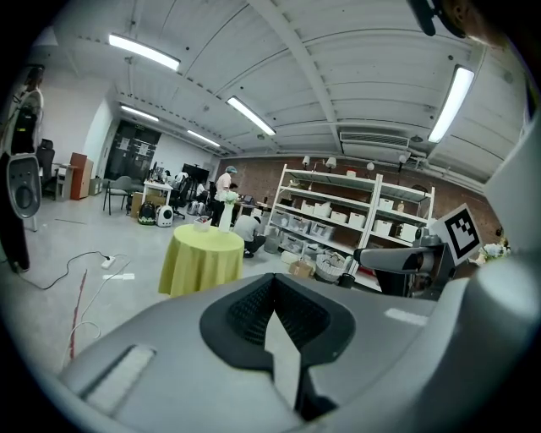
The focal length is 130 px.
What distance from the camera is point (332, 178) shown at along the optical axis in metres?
2.39

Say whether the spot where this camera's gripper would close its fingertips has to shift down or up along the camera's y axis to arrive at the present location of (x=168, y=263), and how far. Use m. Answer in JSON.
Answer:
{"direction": "down", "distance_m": 0.252}

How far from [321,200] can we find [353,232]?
1.01 meters

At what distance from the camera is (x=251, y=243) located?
1.95m

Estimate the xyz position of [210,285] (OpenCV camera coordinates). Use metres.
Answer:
(-0.358, 0.413, 0.648)

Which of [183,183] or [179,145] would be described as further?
[179,145]

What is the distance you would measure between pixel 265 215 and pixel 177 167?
4.33 m

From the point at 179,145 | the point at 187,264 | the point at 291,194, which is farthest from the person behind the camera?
the point at 179,145

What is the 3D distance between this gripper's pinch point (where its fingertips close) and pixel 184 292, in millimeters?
821

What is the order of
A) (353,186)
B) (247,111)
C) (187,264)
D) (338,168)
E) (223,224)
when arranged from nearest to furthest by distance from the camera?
(187,264)
(223,224)
(247,111)
(353,186)
(338,168)

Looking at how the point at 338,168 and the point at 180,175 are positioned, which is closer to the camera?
the point at 338,168

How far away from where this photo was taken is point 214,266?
0.65 meters

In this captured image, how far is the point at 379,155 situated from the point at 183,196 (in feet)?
14.76

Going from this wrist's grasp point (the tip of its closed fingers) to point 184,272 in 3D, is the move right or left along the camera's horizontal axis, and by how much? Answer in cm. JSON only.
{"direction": "left", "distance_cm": 49.1}

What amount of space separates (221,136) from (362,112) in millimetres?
4373

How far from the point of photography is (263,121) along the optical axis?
2177 mm

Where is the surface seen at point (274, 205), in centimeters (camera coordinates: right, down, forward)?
(6.3, -20.5, 298.8)

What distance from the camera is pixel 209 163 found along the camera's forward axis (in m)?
5.43

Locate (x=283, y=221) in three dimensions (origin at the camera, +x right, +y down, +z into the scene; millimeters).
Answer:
(256, 140, 2718)

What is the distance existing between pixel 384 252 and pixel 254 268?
1.91 metres

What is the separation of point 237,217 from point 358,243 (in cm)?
323.7

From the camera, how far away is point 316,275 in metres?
1.93

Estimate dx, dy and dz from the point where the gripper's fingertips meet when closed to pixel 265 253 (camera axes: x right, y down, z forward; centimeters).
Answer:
(-12.5, 72.7, 240.1)

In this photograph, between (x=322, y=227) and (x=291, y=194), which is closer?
(x=322, y=227)

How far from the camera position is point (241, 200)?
13.825 ft

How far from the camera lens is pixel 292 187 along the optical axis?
2.90 metres

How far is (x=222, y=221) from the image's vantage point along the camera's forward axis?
3.279 feet
